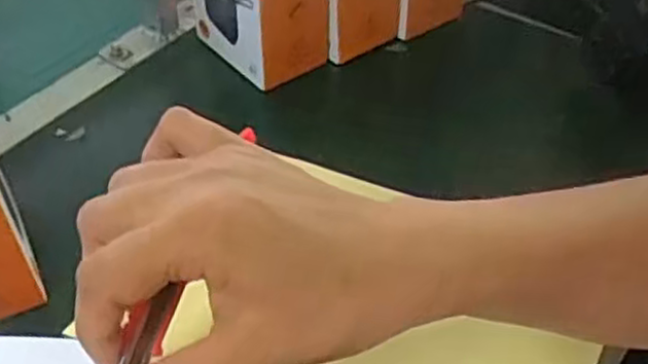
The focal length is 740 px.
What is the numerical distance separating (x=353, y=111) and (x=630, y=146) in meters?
0.214

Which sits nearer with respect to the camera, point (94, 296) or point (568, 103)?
point (94, 296)

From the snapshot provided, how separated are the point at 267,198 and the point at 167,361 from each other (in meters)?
0.067

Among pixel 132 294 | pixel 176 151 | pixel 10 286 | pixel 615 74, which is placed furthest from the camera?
pixel 615 74

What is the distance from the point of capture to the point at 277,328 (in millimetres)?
251

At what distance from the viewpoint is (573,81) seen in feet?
1.913

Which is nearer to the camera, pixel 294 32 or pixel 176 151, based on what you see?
pixel 176 151

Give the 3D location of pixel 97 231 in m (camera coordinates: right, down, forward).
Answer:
(-0.084, 0.019, 0.268)

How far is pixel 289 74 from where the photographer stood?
591 mm

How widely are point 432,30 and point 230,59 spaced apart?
6.87 inches

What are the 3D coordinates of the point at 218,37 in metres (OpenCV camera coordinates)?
(-0.084, -0.113, 0.597)

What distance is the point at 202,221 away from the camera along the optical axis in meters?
0.244

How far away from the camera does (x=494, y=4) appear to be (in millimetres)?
671

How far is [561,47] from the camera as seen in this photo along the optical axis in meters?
0.615

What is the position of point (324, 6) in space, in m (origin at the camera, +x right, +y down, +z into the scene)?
(-0.001, -0.131, 0.575)

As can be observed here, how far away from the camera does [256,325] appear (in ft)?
0.817

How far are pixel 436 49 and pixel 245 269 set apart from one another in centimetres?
42.4

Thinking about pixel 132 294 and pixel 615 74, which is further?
pixel 615 74

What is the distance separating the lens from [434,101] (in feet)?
1.998

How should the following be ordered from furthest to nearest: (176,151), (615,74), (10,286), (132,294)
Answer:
(615,74) → (10,286) → (176,151) → (132,294)

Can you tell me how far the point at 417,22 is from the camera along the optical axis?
63.4cm

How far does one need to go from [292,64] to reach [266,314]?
36.5 cm

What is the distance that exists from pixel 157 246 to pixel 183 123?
75 millimetres
